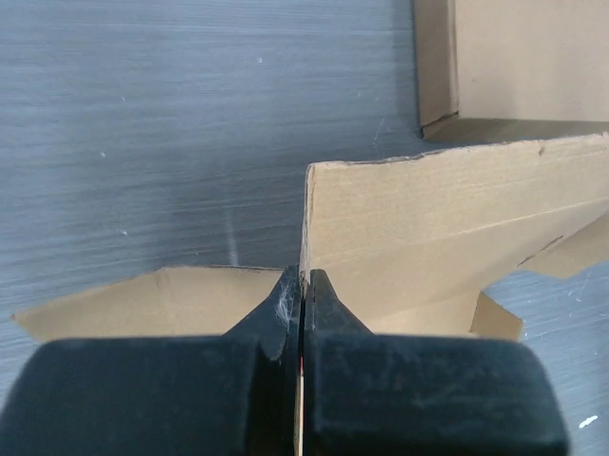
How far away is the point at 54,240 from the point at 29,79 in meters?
0.139

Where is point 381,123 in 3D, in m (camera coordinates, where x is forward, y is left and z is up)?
(0.405, -0.083, 0.117)

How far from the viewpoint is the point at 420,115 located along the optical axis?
1.350 ft

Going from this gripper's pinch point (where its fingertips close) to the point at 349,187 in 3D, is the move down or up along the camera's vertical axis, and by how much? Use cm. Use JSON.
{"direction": "up", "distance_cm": 3.4}

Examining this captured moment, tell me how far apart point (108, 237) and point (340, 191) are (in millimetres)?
263

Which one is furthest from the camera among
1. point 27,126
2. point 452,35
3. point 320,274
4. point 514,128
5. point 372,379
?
point 514,128

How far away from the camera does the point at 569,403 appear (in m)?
0.488

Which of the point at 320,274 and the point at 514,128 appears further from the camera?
the point at 514,128

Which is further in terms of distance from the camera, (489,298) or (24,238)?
(489,298)

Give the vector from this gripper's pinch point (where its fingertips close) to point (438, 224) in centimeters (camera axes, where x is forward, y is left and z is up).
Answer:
(5.5, -7.5, 2.0)

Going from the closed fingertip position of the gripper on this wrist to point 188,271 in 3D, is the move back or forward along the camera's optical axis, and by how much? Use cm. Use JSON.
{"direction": "forward", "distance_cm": 20.1}

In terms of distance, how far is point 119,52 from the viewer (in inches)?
13.07

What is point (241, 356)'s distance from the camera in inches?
1.47

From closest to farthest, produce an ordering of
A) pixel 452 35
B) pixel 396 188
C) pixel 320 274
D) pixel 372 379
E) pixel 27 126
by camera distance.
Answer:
pixel 372 379
pixel 320 274
pixel 396 188
pixel 27 126
pixel 452 35

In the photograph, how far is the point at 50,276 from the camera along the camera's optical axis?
1.049ft

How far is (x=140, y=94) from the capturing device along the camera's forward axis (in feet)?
1.107

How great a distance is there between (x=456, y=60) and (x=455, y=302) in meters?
0.250

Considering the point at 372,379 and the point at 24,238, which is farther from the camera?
the point at 24,238

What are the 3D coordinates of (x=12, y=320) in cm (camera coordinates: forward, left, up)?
(31.2, 24.8, -7.7)

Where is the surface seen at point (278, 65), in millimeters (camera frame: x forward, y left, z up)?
(372, 27, 166)

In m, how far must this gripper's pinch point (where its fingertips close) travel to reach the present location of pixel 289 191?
0.236

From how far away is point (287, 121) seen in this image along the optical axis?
376 mm

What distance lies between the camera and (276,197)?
374 mm

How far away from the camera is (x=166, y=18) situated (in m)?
0.342

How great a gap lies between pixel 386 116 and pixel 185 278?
0.270 metres

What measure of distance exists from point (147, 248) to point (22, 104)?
6.24 inches

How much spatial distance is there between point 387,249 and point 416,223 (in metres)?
0.021
